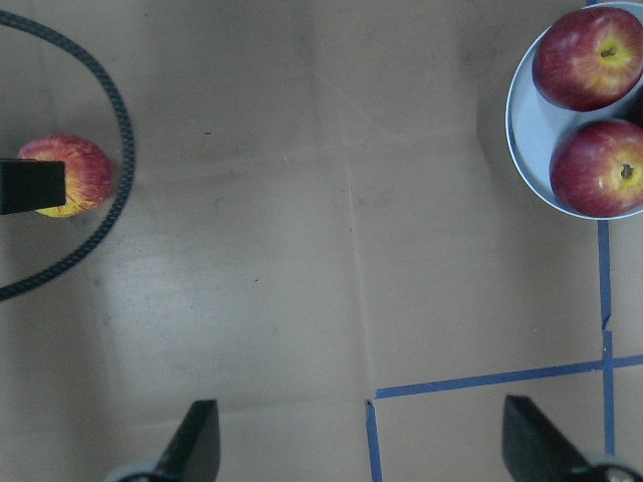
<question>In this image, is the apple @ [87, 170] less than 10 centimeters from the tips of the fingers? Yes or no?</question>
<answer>No</answer>
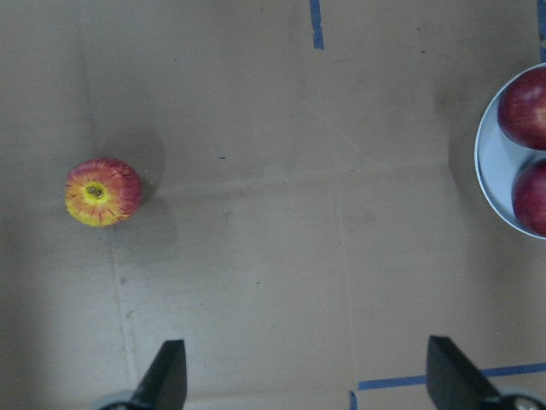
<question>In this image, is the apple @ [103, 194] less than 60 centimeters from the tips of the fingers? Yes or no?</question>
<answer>Yes</answer>
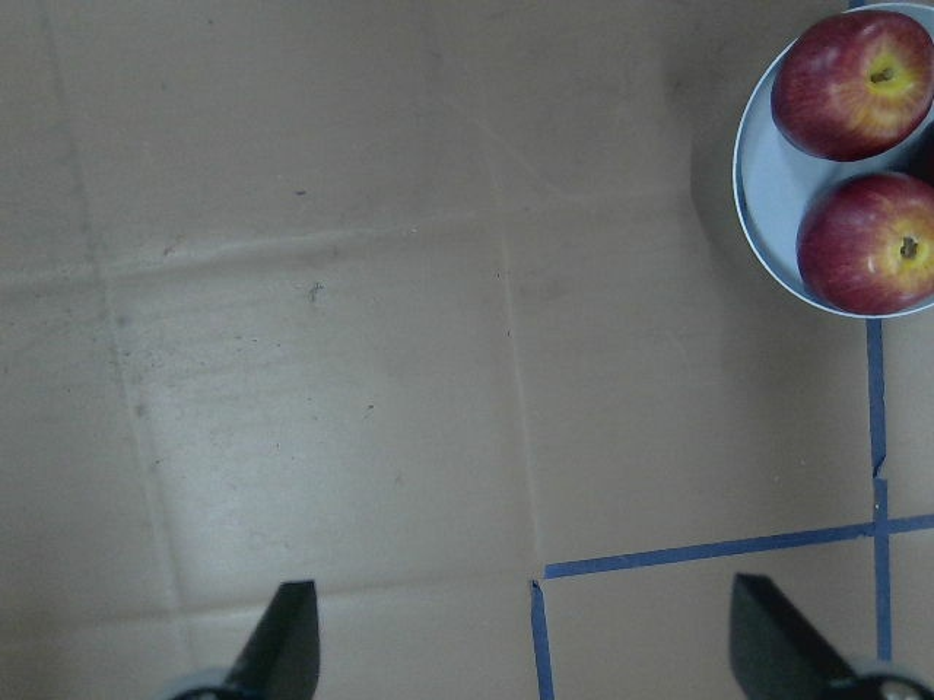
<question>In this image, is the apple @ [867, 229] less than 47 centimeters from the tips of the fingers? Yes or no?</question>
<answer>Yes</answer>
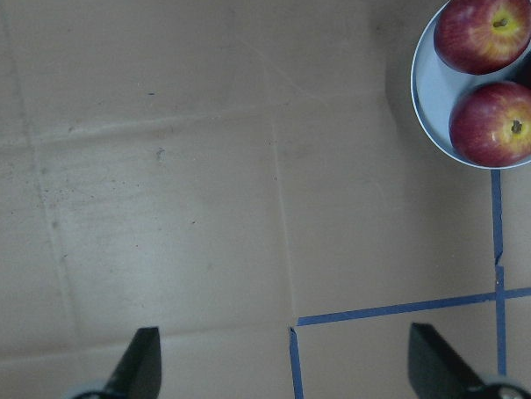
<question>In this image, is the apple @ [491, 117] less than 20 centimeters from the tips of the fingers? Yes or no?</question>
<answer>No</answer>
